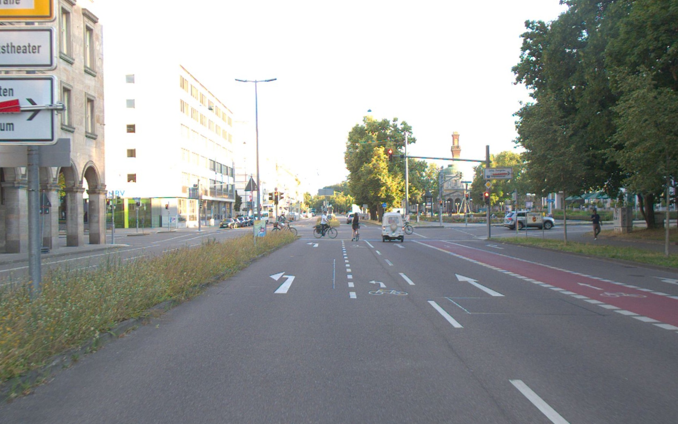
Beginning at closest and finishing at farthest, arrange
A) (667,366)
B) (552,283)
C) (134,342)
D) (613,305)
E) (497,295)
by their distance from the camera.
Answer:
(667,366), (134,342), (613,305), (497,295), (552,283)

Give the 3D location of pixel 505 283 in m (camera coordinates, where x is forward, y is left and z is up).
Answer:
(15.28, -3.86, -1.59)

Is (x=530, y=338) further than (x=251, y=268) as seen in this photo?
No

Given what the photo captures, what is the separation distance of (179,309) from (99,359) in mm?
3745

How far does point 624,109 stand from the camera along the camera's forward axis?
2250 cm

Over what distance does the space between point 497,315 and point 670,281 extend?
26.2ft

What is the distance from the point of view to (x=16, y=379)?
560 centimetres

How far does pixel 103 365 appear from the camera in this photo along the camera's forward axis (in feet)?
22.3

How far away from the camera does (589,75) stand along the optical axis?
108ft

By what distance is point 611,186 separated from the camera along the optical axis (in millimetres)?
42767

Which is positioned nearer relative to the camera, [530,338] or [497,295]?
[530,338]

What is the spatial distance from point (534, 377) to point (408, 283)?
8.79 meters

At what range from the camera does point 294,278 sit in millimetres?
15955

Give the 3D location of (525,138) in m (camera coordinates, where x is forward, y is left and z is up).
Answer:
(40.86, -11.55, 4.31)

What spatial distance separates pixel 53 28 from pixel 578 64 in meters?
31.2

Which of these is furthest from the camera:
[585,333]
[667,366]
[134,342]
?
[585,333]

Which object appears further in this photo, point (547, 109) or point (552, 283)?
point (547, 109)

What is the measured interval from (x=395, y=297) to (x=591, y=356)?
5.53 m

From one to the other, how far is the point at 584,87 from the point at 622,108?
985cm

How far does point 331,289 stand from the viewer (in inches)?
550

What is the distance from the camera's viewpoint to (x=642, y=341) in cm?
843

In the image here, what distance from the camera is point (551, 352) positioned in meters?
7.72

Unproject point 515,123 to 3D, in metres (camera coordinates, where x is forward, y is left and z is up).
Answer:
(41.22, -11.04, 5.28)
